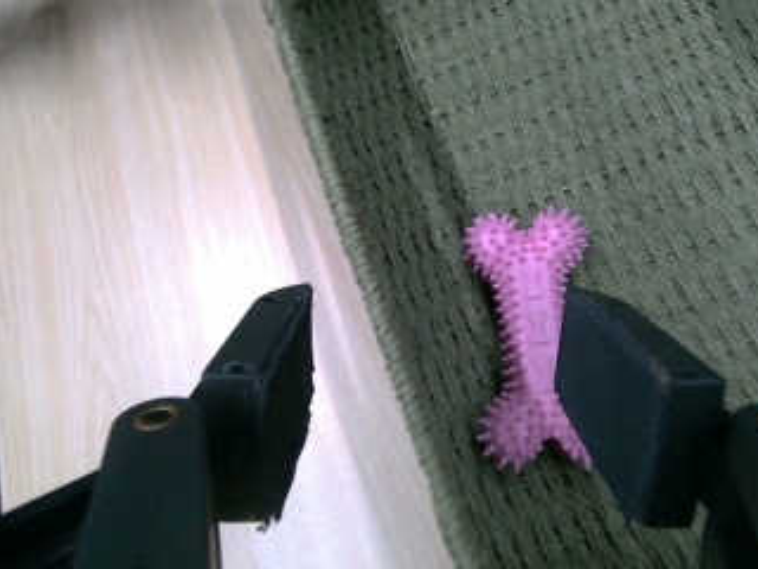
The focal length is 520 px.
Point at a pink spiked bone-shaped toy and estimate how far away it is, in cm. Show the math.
Pixel: (527, 259)
Edge pixels: (526, 231), (534, 459)
Size in pixels = √((534 − 526)² + (459 − 231)²) = 228 px
True size ≈ 10.1 cm
Distance from the camera = focal length × true size / size in pixels = 520 × 10.1 / 228 = 23.0 cm
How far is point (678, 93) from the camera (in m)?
0.28
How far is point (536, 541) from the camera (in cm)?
22.8
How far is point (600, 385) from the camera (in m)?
0.09
